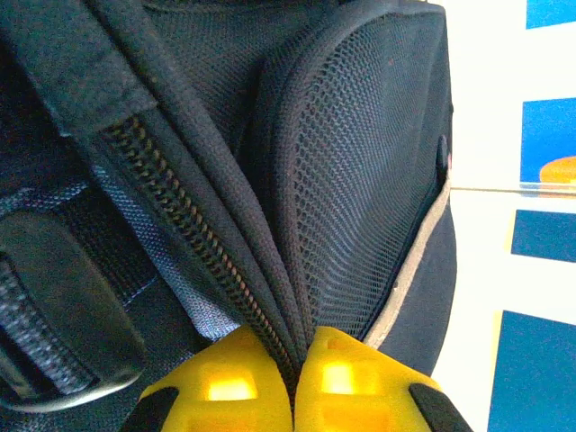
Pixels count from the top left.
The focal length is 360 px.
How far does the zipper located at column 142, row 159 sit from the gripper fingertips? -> 0.062 metres
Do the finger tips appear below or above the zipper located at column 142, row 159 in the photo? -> below
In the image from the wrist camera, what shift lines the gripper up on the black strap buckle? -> 0.047 metres left, 0.031 metres up
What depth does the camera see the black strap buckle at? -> 0.066 metres
